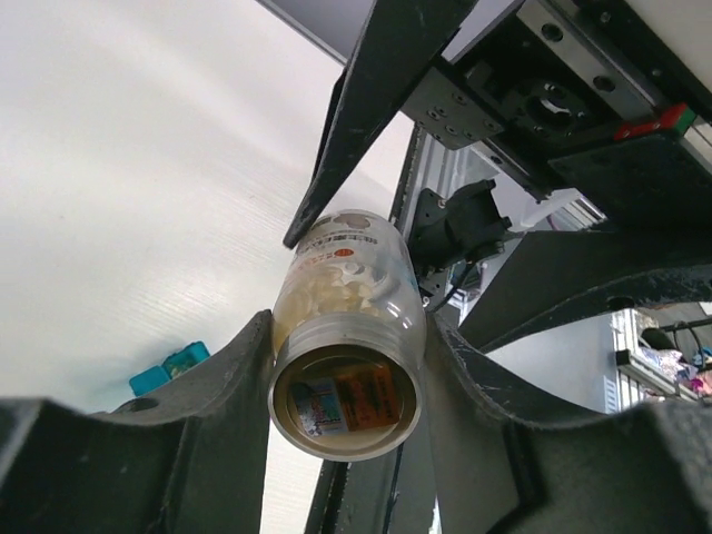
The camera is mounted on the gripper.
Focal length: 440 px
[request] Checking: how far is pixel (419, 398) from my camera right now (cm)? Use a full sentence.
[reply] The distance between the lens and pixel (419, 398) is 11.2 centimeters.
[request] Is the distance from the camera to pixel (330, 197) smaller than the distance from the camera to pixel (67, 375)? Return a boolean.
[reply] true
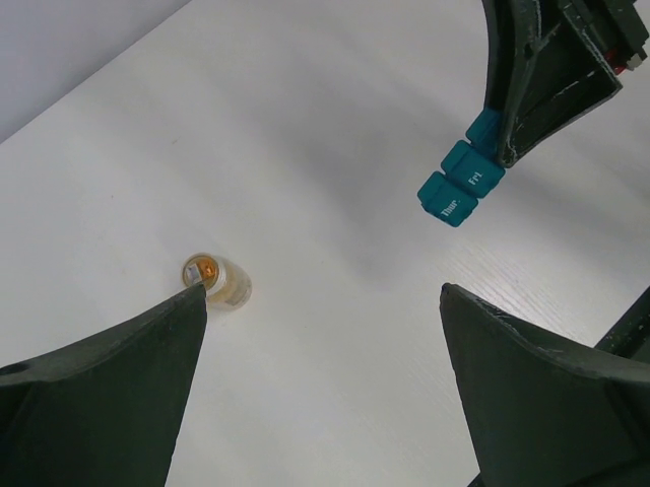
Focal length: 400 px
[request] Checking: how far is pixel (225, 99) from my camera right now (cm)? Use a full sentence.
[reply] The distance between the lens and pixel (225, 99) is 53.5 centimeters.
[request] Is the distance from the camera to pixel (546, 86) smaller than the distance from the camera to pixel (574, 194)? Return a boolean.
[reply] true
